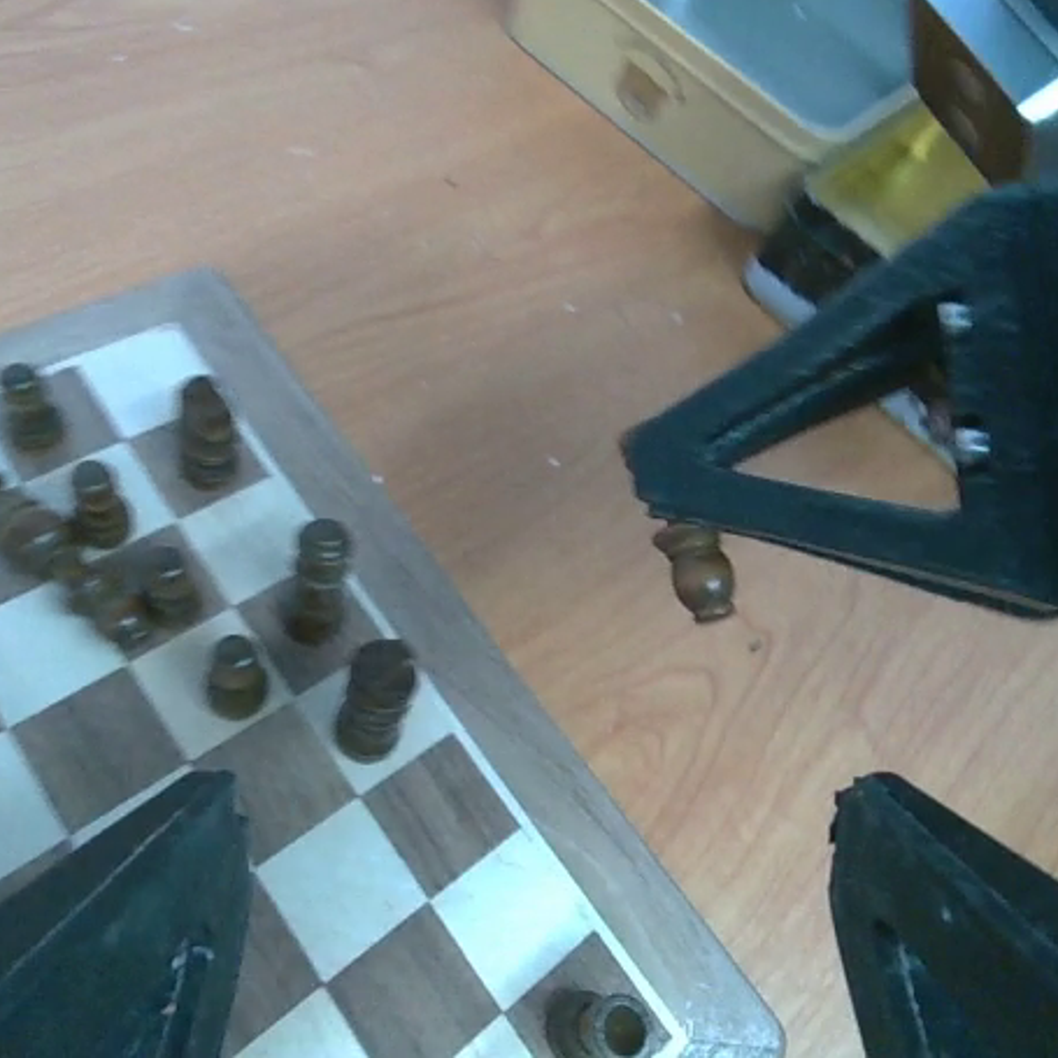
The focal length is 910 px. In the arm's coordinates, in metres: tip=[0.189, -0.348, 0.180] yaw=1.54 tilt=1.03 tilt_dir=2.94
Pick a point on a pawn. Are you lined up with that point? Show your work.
Pawn: at (701, 563)
Spot straight below the gripper: (371, 971)
Error right in the picture ≈ 0.048 m
Error up in the picture ≈ 0.068 m
Picture right, in the arm's axes = (cos(yaw), sin(yaw)) = (cos(1.54), sin(1.54)) = (0.031, 1.000)
Picture up, in the arm's axes = (-sin(yaw), cos(yaw)) = (-1.000, 0.031)
Move = error right · picture right + error up · picture up = 0.048 · (0.031, 1.000) + 0.068 · (-1.000, 0.031) = (-0.067, 0.050) m
Target = tip + move = (0.189, -0.348) + (-0.067, 0.050) = (0.122, -0.298) m
Distance to move = √((-0.067)² + 0.050²) = 0.084 m
Lined up (within 0.02 m)? 0.084 ≥ 0.02, so no
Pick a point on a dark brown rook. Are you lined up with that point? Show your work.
Dark brown rook: at (384, 675)
Spot straight below the gripper: (371, 971)
Error right in the picture ≈ -0.010 m
Error up in the picture ≈ 0.052 m
Picture right, in the arm's axes = (cos(yaw), sin(yaw)) = (cos(1.54), sin(1.54)) = (0.031, 1.000)
Picture up, in the arm's axes = (-sin(yaw), cos(yaw)) = (-1.000, 0.031)
Move = error right · picture right + error up · picture up = -0.010 · (0.031, 1.000) + 0.052 · (-1.000, 0.031) = (-0.052, -0.008) m
Target = tip + move = (0.189, -0.348) + (-0.052, -0.008) = (0.137, -0.356) m
Distance to move = √((-0.052)² + (-0.008)²) = 0.053 m
Lined up (within 0.02 m)? 0.053 ≥ 0.02, so no
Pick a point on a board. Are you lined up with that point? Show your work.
Board: at (456, 882)
Spot straight below the gripper: (371, 971)
Error right in the picture ≈ 0.018 m
Error up in the picture ≈ 0.021 m
Picture right, in the arm's axes = (cos(yaw), sin(yaw)) = (cos(1.54), sin(1.54)) = (0.031, 1.000)
Picture up, in the arm's axes = (-sin(yaw), cos(yaw)) = (-1.000, 0.031)
Move = error right · picture right + error up · picture up = 0.018 · (0.031, 1.000) + 0.021 · (-1.000, 0.031) = (-0.020, 0.019) m
Target = tip + move = (0.189, -0.348) + (-0.020, 0.019) = (0.169, -0.329) m
Distance to move = √((-0.020)² + 0.019²) = 0.028 m
Lined up (within 0.02 m)? 0.028 ≥ 0.02, so no
